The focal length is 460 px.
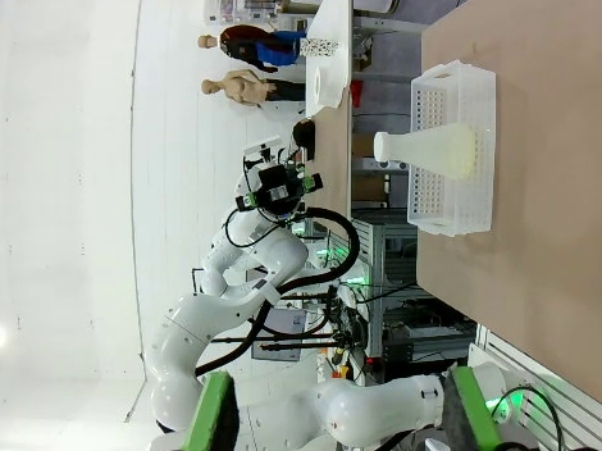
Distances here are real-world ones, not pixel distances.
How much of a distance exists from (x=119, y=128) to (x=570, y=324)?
491.7 cm

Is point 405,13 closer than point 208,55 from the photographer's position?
Yes

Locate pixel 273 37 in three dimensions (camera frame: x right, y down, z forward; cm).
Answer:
(-26.3, -172.3, 402.6)

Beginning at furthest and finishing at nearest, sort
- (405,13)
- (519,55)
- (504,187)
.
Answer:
1. (405,13)
2. (504,187)
3. (519,55)

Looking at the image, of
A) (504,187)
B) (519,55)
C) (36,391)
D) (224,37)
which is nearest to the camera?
(519,55)

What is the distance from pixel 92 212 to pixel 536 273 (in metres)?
4.88

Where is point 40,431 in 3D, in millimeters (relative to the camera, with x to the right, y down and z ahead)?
(-2537, 1908, 3656)

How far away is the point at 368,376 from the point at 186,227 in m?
3.37

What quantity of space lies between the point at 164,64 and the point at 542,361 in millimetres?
4932

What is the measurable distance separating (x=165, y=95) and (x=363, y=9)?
2302 millimetres

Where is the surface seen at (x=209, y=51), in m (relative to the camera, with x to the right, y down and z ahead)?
(-1.005, -1.900, 4.776)

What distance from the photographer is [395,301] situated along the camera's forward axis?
1940mm

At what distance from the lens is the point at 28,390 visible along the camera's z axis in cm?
439.4

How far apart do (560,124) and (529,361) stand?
1.618 feet

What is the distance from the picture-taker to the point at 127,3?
4.58 m

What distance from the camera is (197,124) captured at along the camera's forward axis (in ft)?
15.83

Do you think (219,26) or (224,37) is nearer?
(224,37)

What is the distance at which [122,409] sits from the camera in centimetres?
427.1

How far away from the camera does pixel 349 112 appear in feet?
5.76

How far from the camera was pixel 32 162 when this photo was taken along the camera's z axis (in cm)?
456.9

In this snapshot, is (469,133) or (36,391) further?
(36,391)

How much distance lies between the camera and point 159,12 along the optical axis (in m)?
4.65

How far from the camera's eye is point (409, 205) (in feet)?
2.97
